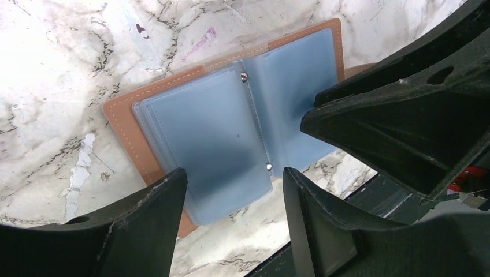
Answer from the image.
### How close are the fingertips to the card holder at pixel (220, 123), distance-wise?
around 31 millimetres

